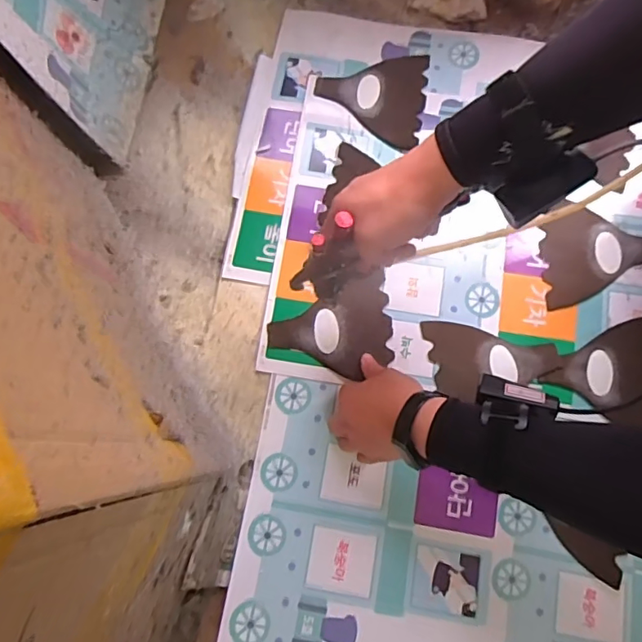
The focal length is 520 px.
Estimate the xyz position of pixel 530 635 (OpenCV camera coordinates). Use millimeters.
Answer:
(211, 317, 526)

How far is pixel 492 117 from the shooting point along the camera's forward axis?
339mm

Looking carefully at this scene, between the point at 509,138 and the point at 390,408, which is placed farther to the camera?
the point at 390,408

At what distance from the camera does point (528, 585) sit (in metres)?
0.536

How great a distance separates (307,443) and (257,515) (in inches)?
3.54

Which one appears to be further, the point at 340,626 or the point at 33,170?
the point at 340,626

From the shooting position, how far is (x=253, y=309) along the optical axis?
1.911ft

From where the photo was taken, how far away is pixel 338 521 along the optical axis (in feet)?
1.788

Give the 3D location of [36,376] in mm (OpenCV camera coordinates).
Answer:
(-144, 28, 263)

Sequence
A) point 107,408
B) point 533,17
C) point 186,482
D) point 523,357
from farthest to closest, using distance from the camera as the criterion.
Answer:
point 533,17, point 523,357, point 186,482, point 107,408

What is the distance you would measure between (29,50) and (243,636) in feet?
1.983

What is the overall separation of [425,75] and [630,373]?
16.89 inches

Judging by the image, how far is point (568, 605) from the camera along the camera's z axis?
53.1 cm

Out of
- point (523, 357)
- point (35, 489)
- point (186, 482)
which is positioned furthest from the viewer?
point (523, 357)

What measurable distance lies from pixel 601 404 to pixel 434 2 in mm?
538

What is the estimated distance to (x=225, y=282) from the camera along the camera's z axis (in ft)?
1.956

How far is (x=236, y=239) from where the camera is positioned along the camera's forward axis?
0.606 m

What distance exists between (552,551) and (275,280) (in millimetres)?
409

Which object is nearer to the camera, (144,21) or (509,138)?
(509,138)

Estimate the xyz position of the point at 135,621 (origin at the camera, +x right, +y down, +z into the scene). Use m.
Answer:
(-0.151, 0.246, 0.427)

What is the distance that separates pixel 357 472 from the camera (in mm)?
561

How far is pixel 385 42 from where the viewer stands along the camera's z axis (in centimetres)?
66.6

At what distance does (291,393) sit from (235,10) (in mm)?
505
